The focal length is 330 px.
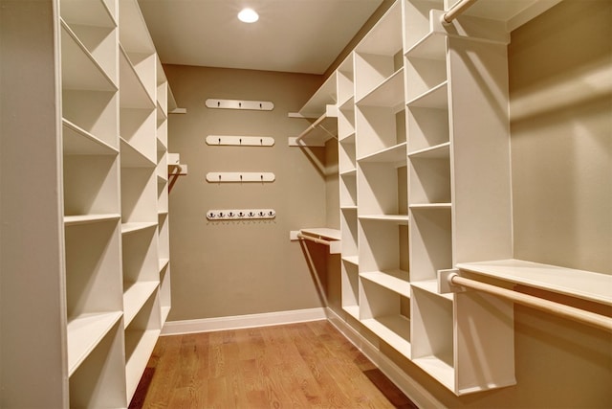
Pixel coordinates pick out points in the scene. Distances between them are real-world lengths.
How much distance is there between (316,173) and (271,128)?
2.21ft

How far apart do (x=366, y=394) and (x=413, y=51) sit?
199 cm

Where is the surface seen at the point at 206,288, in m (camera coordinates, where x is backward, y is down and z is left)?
(-3.31, 0.84, 1.00)

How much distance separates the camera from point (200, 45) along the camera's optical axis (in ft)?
9.59

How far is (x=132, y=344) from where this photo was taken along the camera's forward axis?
6.69ft

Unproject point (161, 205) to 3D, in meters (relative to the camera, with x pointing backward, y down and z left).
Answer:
(-2.77, 0.01, 1.21)

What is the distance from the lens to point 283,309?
348 cm

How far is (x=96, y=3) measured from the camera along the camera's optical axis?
4.25 ft

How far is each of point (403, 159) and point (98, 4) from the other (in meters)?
1.72

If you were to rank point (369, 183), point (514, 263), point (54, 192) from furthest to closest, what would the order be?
1. point (369, 183)
2. point (514, 263)
3. point (54, 192)

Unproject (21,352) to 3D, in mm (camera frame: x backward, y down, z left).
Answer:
(-911, 406, 779)

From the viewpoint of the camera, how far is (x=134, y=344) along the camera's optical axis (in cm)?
204

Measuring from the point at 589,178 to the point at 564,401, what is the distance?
31.2 inches

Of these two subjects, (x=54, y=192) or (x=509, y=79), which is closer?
(x=54, y=192)

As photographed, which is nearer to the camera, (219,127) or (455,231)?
(455,231)

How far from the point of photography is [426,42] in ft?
4.86

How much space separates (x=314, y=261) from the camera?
3.59 m

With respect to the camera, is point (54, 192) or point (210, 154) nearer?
point (54, 192)

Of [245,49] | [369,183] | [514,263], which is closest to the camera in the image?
[514,263]

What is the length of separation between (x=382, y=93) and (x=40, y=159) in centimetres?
167

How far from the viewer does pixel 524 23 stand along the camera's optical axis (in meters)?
1.34

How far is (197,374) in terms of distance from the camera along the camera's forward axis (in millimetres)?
2412

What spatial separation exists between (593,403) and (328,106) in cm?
217
